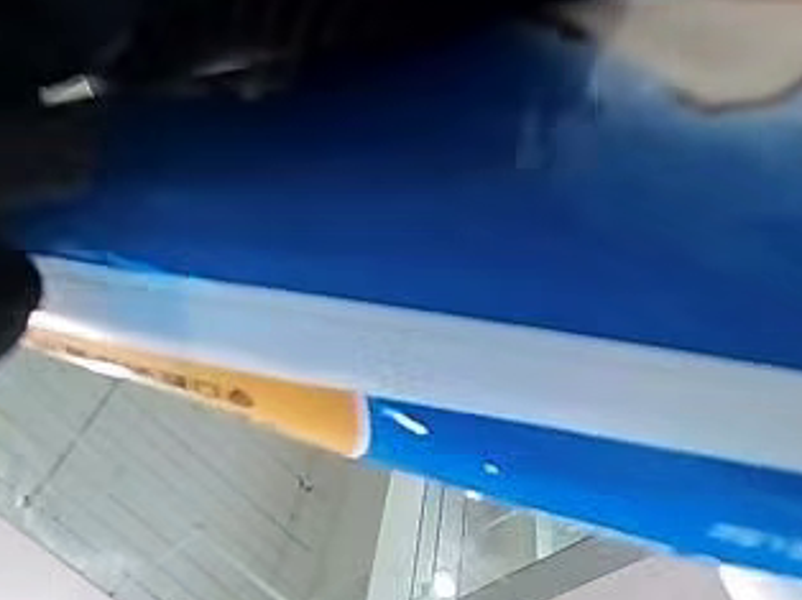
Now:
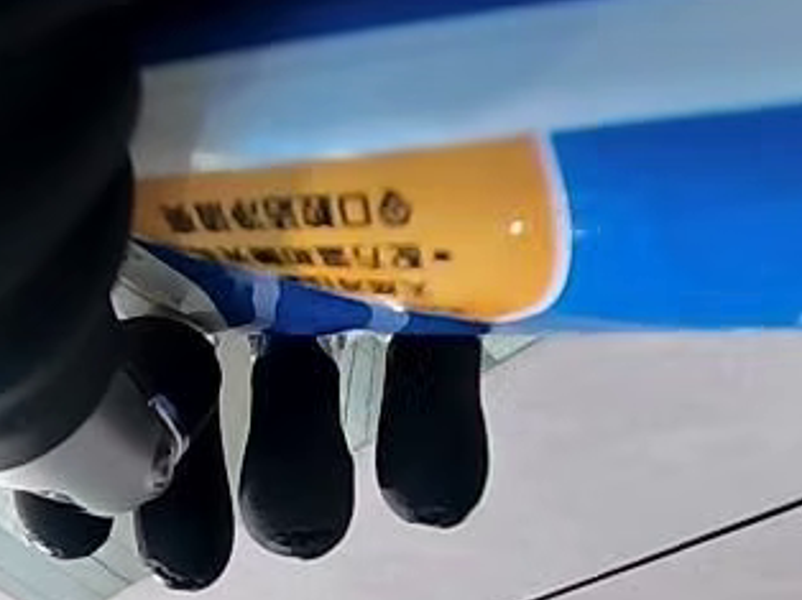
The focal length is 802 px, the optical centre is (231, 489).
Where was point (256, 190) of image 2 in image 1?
moved
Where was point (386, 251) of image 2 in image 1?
moved
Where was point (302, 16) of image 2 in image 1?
moved
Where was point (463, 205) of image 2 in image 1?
moved
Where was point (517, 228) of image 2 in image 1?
moved
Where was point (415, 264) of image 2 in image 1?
moved
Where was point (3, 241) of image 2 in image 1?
on the gripper
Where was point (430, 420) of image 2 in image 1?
moved
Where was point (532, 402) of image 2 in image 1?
hidden
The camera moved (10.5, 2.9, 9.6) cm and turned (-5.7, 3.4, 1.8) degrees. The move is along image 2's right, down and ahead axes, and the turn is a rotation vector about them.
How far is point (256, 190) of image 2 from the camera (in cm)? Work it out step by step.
In image 1: it moved, so can't triangulate
Estimated depth ≈ 7.4 cm
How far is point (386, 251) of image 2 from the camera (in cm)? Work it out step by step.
In image 1: it moved, so can't triangulate
Estimated depth ≈ 7.3 cm
